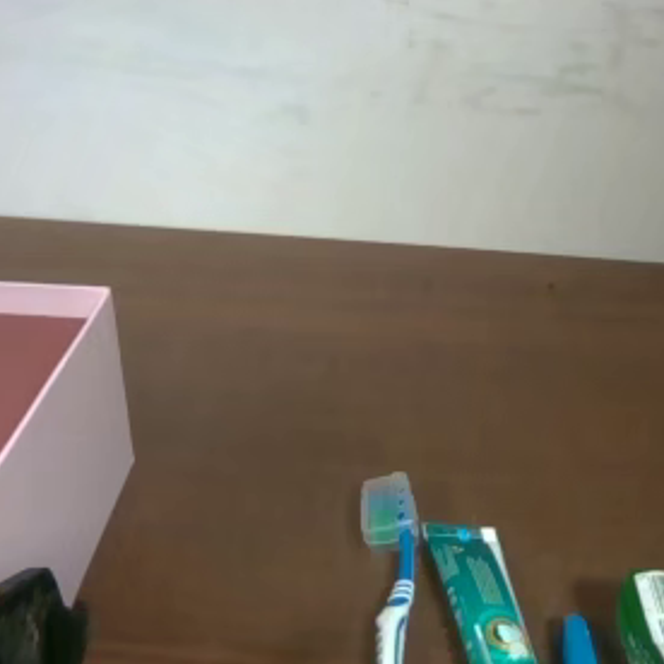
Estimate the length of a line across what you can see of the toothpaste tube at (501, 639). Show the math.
Real size: about 2.2 cm
Opposite edges: (468, 651), (525, 632)
Size in pixels = sqrt((525 - 468)^2 + (651 - 632)^2) = 60 px
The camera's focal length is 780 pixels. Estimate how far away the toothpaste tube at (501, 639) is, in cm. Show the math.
Distance = focal length * real size / size in pixels = 780 * 2.2 / 60 = 28.6 cm
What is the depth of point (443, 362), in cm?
47.8
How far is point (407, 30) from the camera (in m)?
0.56
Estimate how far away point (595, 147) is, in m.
0.60
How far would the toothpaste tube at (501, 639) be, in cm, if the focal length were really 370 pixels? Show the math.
Distance = focal length * real size / size in pixels = 370 * 2.2 / 60 = 13.6 cm
